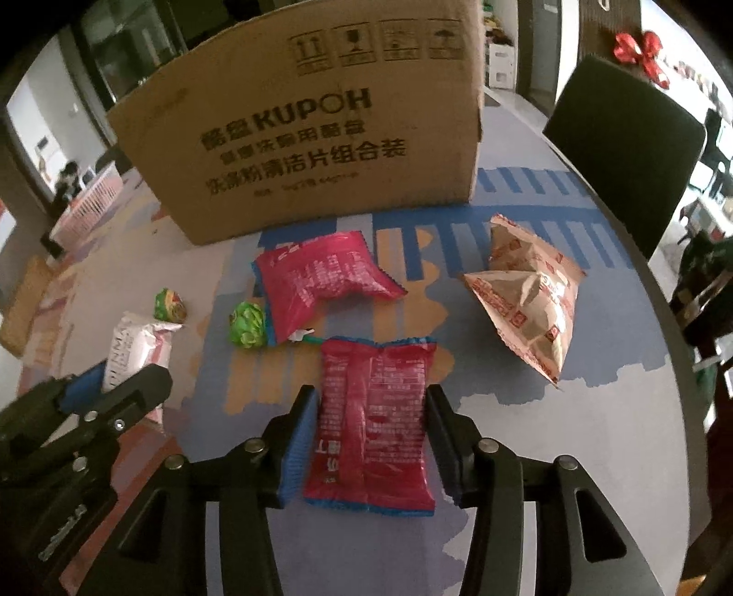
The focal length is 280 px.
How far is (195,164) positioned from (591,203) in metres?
0.30

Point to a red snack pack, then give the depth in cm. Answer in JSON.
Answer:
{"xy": [371, 421], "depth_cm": 11.0}

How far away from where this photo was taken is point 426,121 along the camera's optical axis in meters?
0.12

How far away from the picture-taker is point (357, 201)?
0.18m

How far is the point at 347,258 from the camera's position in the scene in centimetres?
14.1

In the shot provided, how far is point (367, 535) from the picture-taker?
0.320 feet

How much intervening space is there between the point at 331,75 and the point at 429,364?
148mm

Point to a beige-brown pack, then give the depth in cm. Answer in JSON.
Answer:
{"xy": [526, 302], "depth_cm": 10.2}

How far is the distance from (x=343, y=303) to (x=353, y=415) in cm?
6.7

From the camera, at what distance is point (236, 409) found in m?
0.14

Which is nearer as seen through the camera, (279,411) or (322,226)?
(279,411)

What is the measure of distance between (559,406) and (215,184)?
24.3cm

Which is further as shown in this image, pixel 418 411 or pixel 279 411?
pixel 279 411

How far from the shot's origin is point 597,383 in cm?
11.1

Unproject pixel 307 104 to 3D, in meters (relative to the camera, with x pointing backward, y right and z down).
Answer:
(-0.115, -0.033, -0.110)

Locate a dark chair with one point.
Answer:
[628,142]

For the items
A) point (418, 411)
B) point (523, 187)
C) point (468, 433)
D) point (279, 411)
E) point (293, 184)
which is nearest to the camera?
point (468, 433)

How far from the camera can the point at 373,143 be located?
0.14 m

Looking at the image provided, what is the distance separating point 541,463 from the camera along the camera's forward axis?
2.68 inches

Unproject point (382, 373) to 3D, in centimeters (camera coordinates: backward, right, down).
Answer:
(-11.9, 0.5, 2.5)
